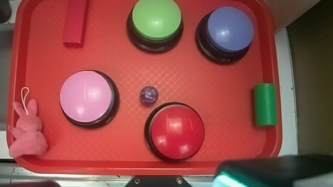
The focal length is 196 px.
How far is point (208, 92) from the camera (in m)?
0.301
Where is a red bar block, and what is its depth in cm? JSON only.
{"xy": [75, 17], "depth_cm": 29.4}
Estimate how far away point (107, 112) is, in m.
0.272
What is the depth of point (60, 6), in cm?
30.7
